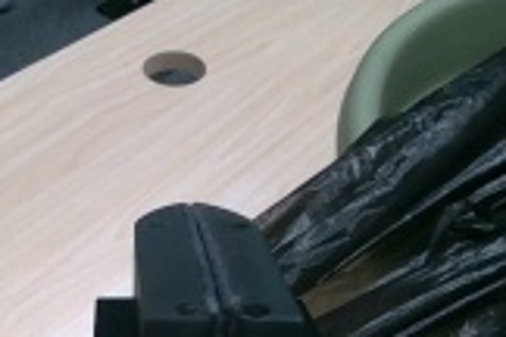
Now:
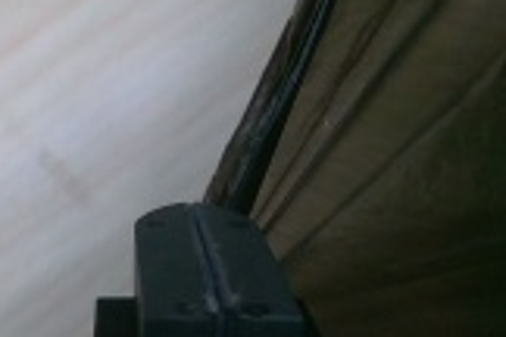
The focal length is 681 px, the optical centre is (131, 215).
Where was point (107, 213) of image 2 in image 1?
out of view
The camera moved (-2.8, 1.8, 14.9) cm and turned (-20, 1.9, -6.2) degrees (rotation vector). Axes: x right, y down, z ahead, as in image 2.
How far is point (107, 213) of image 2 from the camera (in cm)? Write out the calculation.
In image 1: out of view, so can't triangulate
Depth by eye: about 17.3 cm
